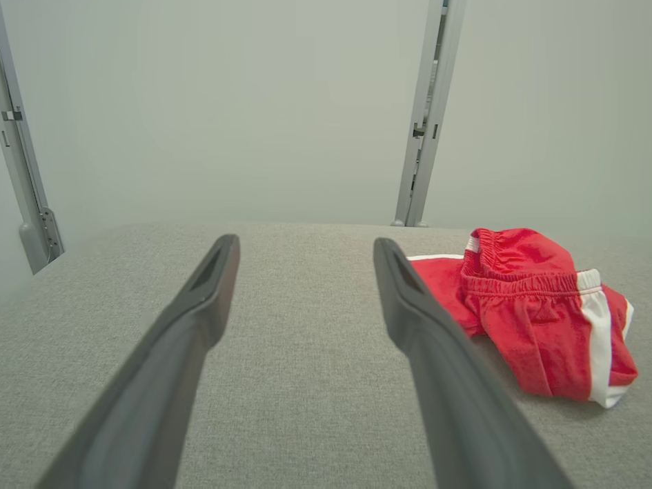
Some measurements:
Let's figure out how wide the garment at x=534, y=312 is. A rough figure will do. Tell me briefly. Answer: A grasp on the garment at x=534, y=312 requires a jaw opening of about 88 mm.
